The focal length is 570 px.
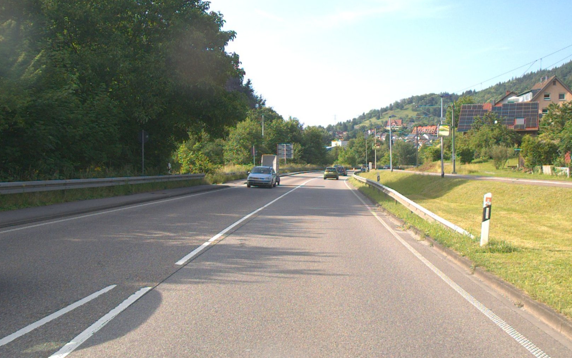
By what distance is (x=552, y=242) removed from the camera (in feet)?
38.3

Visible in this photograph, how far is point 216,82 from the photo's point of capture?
1272 inches

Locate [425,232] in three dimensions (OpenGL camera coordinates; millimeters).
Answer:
(3095, -1130, -12620)

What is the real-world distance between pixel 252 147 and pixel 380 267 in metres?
55.0

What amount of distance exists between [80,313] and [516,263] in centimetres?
610

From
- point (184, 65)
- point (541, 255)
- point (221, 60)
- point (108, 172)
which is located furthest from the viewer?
point (221, 60)

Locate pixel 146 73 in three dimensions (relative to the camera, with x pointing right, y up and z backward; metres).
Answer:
(-6.65, 4.78, -27.09)

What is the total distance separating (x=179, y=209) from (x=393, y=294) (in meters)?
13.4

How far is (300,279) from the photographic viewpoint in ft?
26.1

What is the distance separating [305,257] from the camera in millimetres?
10013

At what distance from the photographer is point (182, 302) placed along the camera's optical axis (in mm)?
6490

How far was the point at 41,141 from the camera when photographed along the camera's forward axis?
19.7 metres

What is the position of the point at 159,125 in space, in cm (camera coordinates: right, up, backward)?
(-717, 290, -3235)

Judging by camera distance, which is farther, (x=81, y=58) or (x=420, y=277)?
(x=81, y=58)

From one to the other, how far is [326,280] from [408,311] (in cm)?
178

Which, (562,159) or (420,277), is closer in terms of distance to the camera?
(420,277)

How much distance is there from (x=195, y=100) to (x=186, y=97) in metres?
2.90

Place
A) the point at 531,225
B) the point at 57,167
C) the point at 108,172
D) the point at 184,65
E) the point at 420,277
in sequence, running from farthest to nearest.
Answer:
the point at 184,65 > the point at 108,172 > the point at 57,167 > the point at 531,225 > the point at 420,277

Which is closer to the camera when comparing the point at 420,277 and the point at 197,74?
the point at 420,277

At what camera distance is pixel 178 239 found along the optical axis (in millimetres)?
11925

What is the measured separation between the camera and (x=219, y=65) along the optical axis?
105 feet

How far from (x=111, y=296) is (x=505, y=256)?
6130mm

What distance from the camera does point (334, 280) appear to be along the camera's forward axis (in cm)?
795
